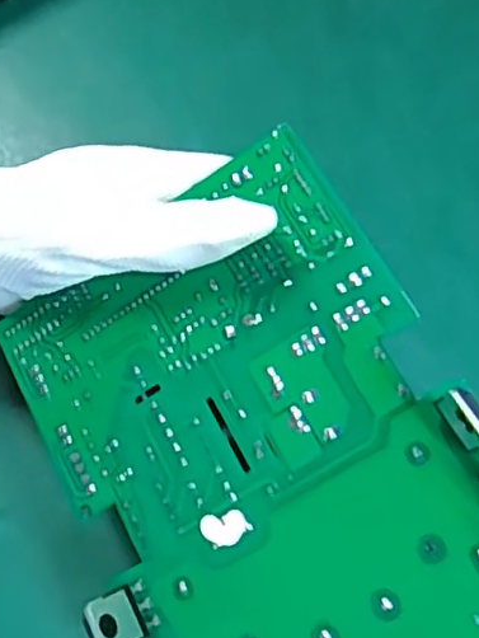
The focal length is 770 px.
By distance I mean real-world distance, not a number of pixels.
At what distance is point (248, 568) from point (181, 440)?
0.042 metres

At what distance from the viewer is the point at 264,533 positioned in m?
0.240

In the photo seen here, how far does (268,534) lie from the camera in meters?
0.239

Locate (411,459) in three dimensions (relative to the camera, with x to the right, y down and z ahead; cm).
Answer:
(4.8, 3.9, 23.0)

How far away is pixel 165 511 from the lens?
0.249 meters

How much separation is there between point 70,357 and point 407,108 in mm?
209

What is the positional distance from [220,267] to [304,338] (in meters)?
0.036

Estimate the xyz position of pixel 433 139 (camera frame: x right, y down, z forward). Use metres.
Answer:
(0.092, -0.086, 0.367)

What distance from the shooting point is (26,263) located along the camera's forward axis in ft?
0.799

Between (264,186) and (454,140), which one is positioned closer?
(264,186)

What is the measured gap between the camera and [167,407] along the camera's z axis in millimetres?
253

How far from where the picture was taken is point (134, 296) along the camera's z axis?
0.847 feet

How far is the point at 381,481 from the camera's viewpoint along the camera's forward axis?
23.2 cm

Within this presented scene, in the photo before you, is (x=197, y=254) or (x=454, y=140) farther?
(x=454, y=140)

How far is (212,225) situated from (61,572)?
0.523ft

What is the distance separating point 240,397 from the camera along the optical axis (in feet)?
0.806

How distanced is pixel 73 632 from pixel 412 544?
0.480ft

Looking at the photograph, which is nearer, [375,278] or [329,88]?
[375,278]

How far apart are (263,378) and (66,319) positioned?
0.240 ft

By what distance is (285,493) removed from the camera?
9.42 inches

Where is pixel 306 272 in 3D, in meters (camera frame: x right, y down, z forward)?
(0.021, -0.015, 0.244)
